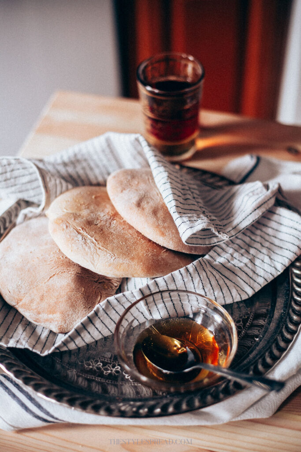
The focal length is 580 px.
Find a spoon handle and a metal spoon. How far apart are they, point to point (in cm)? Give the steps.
Spoon handle: at (242, 377), depth ≈ 42.2 cm
Metal spoon: at (188, 361), depth ≈ 45.8 cm
Difference across the image ≈ 3.7 cm
Depth difference = 45.8 - 42.2 = 3.6 cm
Total distance = √(difference across the image² + depth difference²) = √(3.7² + 3.6²) = 5.2 cm
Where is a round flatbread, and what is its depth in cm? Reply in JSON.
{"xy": [106, 238], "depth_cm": 49.8}
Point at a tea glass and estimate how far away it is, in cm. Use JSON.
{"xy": [171, 102], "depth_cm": 63.4}
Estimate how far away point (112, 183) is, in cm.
53.5
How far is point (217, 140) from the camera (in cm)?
75.4
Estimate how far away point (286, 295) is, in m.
0.508
